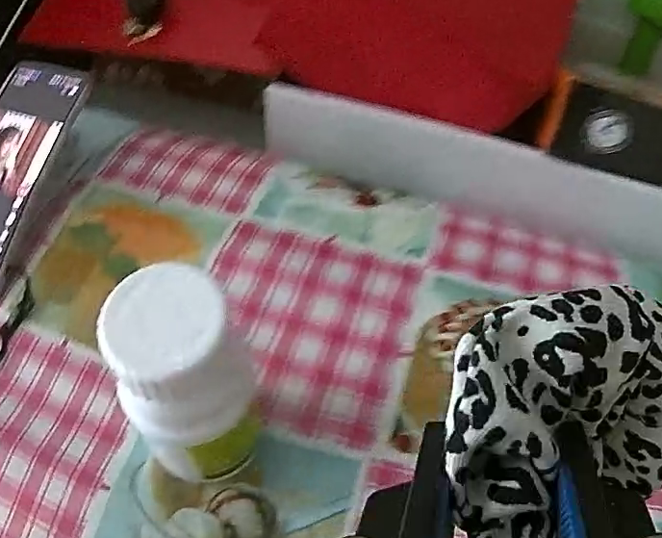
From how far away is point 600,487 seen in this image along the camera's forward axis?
3.23 inches

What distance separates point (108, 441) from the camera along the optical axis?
277 millimetres

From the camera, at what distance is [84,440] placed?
0.907 feet

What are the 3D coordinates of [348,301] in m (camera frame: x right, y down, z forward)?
(0.010, 0.018, 0.332)

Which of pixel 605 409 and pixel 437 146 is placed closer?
pixel 605 409

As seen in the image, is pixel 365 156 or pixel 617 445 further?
pixel 365 156

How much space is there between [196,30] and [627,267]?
0.389m

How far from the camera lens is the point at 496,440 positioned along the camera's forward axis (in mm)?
93

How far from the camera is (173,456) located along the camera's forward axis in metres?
0.233

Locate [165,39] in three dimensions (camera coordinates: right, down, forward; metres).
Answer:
(-0.152, -0.192, 0.471)

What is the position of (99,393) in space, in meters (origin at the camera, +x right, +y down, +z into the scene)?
(-0.127, 0.063, 0.294)

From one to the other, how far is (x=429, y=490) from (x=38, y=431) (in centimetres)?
26.0

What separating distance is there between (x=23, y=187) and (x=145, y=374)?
0.228m

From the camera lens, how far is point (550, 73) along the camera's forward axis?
37.7 centimetres

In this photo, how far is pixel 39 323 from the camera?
0.319m

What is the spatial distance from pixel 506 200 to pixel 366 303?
0.146 m

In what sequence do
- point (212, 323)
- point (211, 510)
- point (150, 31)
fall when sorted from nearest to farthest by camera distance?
point (212, 323) < point (211, 510) < point (150, 31)

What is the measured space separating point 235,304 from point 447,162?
0.601 feet

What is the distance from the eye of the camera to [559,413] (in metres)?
0.100

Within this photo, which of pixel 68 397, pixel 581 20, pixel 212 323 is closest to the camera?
pixel 212 323

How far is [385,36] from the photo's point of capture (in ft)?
1.241

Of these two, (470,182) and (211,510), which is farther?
(470,182)

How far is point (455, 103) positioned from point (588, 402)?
32.0 cm
